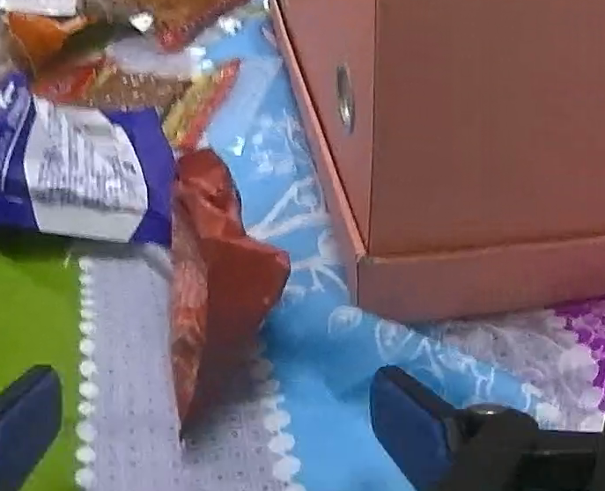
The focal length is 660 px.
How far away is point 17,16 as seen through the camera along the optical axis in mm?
368

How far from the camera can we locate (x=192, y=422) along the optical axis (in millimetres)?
195

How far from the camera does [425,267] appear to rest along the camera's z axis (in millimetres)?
206

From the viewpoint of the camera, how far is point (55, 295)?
24.1 cm

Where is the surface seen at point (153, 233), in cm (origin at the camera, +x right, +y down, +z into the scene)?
(-6.0, -0.5, 26.1)

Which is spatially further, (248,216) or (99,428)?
(248,216)

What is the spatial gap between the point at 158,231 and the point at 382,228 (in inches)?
4.11

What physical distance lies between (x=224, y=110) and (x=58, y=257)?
0.141 m

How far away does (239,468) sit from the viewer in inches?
7.22

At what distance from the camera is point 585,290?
0.220 meters

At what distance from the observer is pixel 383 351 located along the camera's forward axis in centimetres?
20.4

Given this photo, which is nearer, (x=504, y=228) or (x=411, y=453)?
(x=411, y=453)

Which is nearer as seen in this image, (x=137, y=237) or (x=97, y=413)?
(x=97, y=413)

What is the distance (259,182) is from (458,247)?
0.128m

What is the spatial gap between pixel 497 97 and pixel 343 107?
0.063 metres

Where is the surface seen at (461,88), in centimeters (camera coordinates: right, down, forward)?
(4.3, -4.1, 16.8)

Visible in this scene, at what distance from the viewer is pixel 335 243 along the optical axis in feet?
0.855

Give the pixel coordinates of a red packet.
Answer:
(216,276)
